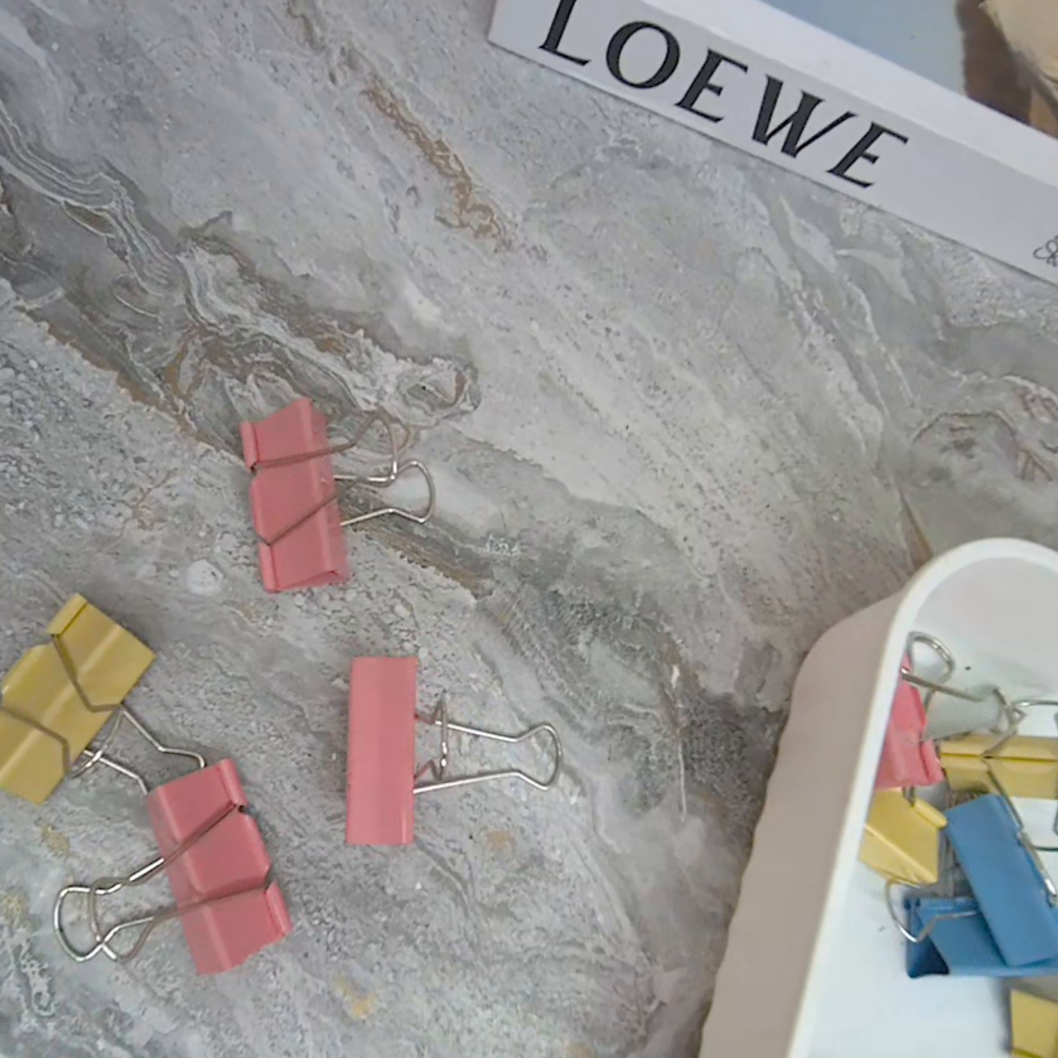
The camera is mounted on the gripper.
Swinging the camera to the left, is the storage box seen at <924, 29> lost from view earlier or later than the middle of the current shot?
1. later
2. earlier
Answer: 2.
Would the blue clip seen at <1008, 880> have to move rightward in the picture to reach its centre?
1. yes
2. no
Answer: 2.
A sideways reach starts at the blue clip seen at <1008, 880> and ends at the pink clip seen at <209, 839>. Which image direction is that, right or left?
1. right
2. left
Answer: 2.
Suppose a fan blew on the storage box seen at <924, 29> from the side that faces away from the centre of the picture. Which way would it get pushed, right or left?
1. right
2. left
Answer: 2.
